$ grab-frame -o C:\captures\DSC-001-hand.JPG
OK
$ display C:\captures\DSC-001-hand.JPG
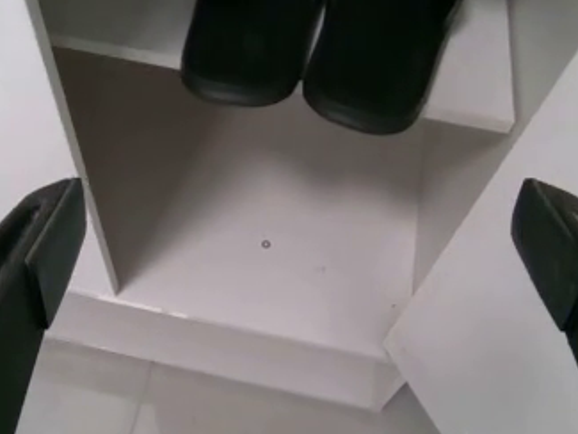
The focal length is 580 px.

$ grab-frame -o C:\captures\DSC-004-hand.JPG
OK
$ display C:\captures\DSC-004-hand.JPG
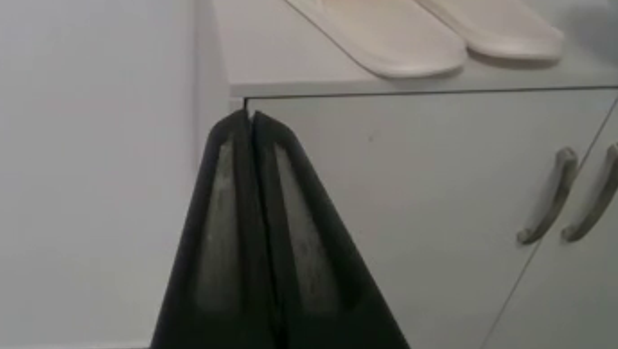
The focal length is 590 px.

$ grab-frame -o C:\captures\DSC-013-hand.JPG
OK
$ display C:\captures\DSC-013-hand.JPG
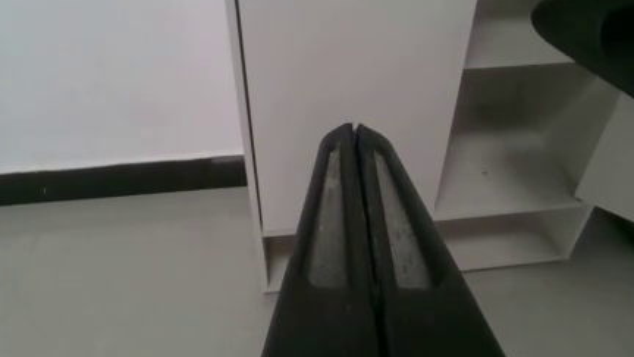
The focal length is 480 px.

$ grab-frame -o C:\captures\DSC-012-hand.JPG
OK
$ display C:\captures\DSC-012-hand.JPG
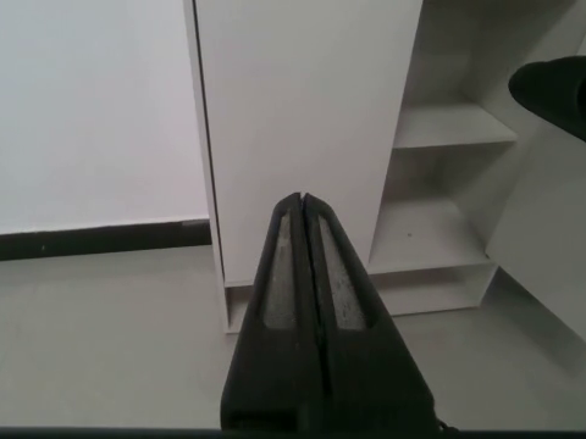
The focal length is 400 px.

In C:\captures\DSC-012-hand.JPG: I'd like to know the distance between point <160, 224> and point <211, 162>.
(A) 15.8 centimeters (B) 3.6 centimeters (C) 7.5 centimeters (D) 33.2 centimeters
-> (D) 33.2 centimeters
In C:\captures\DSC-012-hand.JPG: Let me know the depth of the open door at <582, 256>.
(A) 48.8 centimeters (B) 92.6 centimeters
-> (A) 48.8 centimeters
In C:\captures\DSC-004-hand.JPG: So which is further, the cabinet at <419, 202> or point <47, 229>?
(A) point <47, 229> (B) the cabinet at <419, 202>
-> (A) point <47, 229>
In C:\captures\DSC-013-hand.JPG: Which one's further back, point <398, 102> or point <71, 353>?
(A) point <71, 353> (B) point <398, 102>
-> (A) point <71, 353>
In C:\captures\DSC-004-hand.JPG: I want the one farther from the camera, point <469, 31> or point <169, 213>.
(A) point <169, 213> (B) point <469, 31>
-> (A) point <169, 213>
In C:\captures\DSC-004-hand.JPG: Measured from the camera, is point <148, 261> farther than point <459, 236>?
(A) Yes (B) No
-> (A) Yes
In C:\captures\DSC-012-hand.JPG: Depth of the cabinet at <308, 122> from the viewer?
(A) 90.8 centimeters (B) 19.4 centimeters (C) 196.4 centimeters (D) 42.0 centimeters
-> (D) 42.0 centimeters
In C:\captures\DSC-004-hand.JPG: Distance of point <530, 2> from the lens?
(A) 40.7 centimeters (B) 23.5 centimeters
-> (A) 40.7 centimeters
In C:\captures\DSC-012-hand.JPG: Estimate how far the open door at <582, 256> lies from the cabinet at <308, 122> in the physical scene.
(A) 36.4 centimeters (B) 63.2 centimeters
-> (A) 36.4 centimeters
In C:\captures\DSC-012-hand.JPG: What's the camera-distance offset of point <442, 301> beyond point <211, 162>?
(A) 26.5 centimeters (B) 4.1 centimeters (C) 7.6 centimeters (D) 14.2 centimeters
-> (A) 26.5 centimeters
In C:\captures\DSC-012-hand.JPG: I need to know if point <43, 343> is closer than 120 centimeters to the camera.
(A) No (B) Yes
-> (B) Yes
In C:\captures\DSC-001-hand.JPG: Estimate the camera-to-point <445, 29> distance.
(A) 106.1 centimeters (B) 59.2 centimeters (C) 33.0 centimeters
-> (C) 33.0 centimeters
